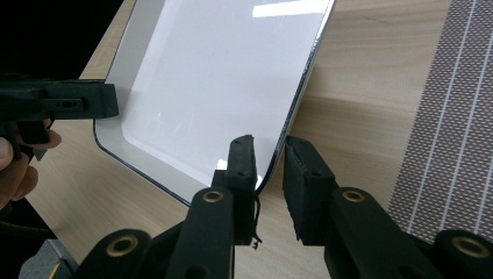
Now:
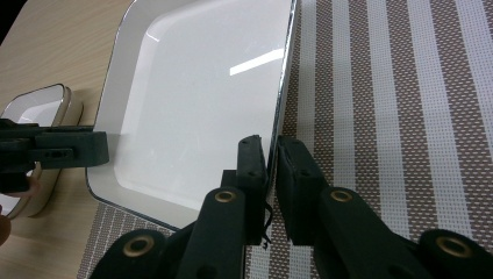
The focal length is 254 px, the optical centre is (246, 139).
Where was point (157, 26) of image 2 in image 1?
out of view
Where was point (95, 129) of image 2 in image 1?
moved
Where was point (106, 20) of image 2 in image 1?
out of view
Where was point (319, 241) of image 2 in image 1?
on the gripper
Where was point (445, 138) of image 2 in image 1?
out of view
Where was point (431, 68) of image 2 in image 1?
out of view
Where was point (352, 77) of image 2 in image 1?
out of view
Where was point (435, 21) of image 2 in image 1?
out of view
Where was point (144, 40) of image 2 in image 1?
out of view
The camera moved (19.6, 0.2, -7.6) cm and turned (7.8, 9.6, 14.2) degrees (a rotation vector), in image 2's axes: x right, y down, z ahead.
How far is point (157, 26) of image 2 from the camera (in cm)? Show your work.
Match in image 1: out of view, so can't triangulate
Estimated depth ≈ 20.3 cm
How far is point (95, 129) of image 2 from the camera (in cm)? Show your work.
Match in image 1: it moved, so can't triangulate
Estimated depth ≈ 18.6 cm
